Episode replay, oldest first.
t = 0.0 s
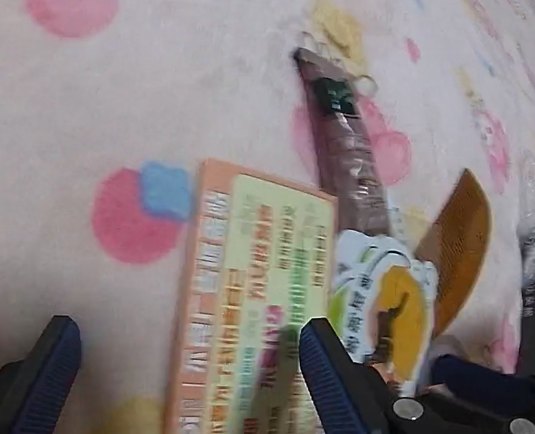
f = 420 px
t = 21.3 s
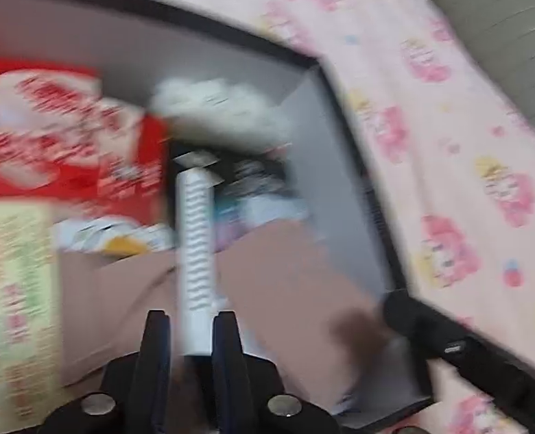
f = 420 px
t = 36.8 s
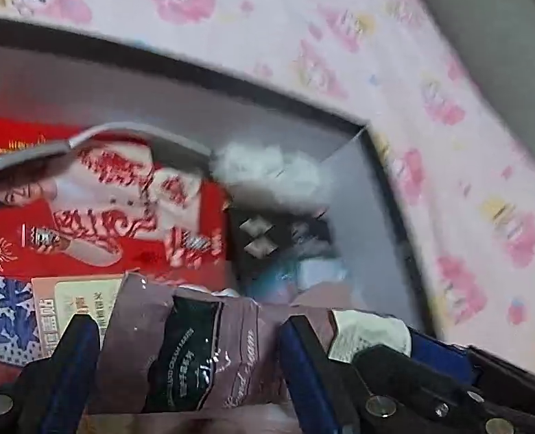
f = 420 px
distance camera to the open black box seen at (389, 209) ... 292 millimeters
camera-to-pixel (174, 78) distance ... 205 millimeters
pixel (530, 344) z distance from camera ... 440 millimeters
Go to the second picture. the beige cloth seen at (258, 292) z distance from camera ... 214 millimeters
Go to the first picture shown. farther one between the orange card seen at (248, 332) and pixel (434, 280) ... Pixel (434, 280)
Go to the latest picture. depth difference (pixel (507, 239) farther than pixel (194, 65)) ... 295 millimeters
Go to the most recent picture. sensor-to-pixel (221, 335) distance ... 119 millimeters
